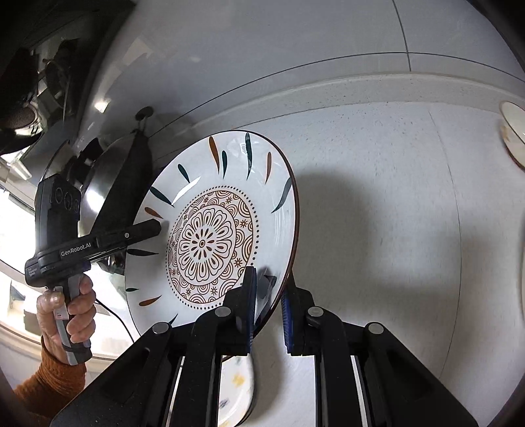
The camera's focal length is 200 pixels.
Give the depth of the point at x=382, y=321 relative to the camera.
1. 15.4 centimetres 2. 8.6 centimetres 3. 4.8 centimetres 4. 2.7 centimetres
1
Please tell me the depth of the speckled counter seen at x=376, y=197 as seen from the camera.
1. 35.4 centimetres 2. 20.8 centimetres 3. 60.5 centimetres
2
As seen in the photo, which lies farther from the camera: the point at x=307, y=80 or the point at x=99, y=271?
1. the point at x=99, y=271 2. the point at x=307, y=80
1
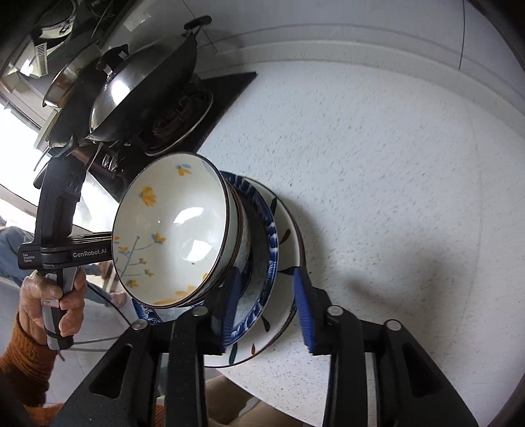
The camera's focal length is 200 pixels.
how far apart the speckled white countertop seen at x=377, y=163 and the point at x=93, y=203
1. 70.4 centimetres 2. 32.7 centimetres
1
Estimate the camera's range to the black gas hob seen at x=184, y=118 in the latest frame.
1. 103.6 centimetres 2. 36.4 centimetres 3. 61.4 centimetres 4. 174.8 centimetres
2
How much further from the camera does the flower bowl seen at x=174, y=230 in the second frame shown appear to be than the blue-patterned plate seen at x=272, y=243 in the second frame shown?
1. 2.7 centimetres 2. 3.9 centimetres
1
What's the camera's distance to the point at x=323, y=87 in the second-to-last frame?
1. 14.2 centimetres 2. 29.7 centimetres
2
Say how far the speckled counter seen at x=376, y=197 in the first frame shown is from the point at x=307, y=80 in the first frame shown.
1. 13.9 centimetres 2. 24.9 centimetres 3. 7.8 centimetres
2
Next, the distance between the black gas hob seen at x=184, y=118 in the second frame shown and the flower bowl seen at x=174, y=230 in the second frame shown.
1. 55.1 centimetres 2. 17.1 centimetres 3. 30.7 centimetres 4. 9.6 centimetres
3
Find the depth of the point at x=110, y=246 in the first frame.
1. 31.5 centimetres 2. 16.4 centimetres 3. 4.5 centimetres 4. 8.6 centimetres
2
